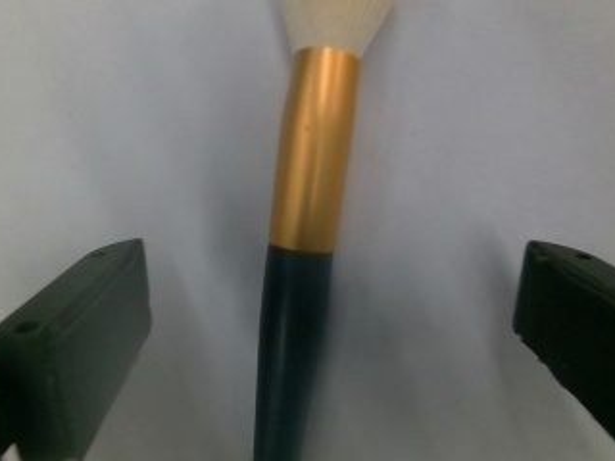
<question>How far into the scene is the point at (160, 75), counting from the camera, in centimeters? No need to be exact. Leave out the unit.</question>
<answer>11</answer>
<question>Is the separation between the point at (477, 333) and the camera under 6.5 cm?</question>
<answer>no</answer>
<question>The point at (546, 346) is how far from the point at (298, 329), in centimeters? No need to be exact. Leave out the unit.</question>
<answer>5</answer>
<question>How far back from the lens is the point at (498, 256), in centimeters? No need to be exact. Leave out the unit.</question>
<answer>11</answer>
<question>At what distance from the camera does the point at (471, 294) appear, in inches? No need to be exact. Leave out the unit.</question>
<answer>4</answer>
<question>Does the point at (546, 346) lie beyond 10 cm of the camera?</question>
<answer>no</answer>
